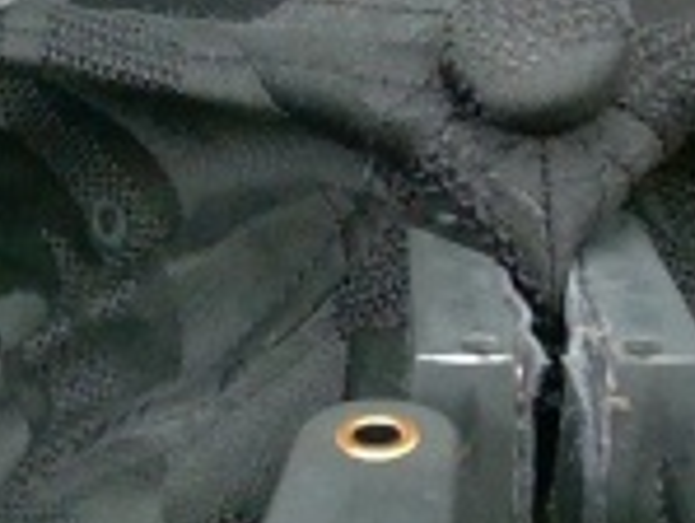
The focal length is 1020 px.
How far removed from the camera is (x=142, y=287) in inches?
5.33

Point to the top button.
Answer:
[538, 49]

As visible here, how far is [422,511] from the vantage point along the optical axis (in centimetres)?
6.6

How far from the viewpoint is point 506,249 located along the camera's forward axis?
10.1 centimetres

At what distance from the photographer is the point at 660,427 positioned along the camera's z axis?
0.260 ft

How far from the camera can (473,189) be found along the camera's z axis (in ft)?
0.336

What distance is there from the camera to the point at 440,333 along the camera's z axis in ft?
0.283

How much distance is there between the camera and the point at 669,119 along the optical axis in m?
0.103

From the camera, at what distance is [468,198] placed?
0.337 ft
